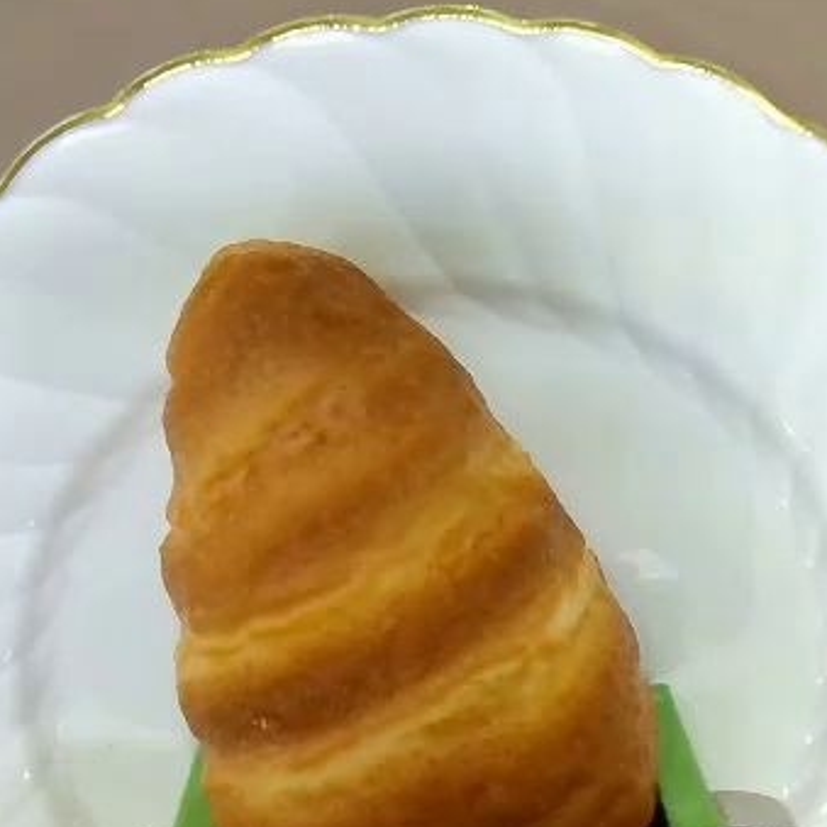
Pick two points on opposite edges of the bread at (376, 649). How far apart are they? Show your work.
True size ≈ 5.9 cm
Edges: (179, 675), (622, 617)
Size in the image = √((622 − 179)² + (675 − 617)²) = 447 px
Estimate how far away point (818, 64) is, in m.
0.12
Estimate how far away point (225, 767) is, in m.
0.11
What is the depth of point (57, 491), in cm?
13.0
